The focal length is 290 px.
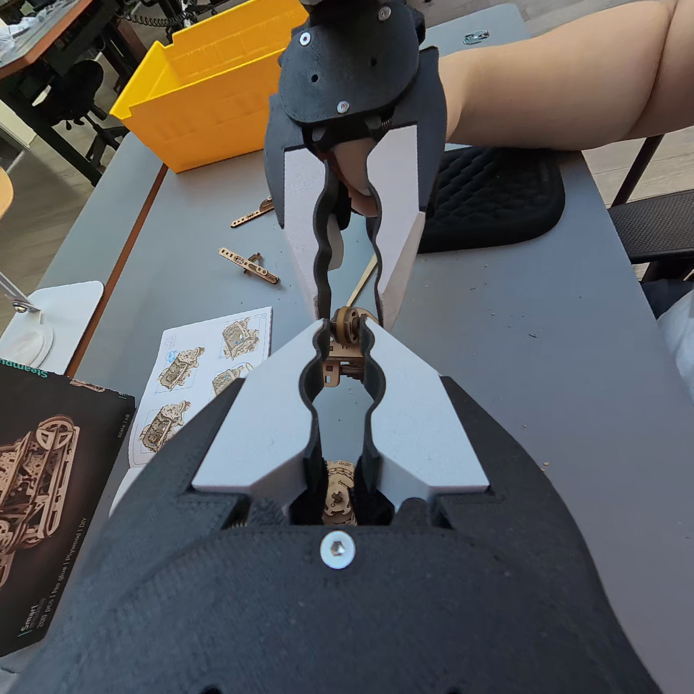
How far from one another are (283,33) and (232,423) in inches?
25.92

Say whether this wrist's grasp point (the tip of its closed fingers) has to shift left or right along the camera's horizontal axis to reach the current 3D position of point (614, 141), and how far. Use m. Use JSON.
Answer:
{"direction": "right", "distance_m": 0.251}

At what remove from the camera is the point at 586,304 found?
231 mm

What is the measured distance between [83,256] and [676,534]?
0.724 metres

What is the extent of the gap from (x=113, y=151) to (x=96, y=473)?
3.384 metres

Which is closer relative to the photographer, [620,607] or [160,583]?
[160,583]

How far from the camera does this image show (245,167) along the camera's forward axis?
0.447 m

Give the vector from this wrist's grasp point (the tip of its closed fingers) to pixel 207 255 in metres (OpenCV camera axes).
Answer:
(-0.183, -0.106, 0.231)

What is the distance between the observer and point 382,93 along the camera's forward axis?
139mm

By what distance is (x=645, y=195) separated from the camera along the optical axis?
3.399 ft

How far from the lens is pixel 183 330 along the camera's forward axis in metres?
0.338

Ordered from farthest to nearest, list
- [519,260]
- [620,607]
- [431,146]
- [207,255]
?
1. [207,255]
2. [519,260]
3. [620,607]
4. [431,146]

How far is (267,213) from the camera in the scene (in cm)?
38.7

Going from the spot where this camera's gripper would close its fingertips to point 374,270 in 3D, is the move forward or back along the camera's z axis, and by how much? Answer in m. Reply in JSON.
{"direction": "forward", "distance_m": 0.149}

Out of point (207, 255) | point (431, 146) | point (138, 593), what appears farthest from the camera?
point (207, 255)

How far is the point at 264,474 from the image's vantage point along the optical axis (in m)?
0.066

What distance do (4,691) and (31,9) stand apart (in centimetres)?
648.3

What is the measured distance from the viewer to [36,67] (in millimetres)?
1561

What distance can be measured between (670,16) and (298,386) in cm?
39.8

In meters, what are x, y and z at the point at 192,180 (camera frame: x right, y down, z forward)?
(-0.252, -0.270, 0.474)

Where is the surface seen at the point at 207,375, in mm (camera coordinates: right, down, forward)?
(-142, 29, 297)

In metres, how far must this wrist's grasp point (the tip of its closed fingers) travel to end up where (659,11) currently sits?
0.351

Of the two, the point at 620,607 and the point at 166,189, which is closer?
the point at 620,607

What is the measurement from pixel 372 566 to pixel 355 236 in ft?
1.055

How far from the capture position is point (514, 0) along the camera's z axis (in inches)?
70.48

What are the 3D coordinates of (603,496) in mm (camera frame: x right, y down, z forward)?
(159, 93, 181)

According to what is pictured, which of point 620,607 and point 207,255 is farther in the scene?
point 207,255
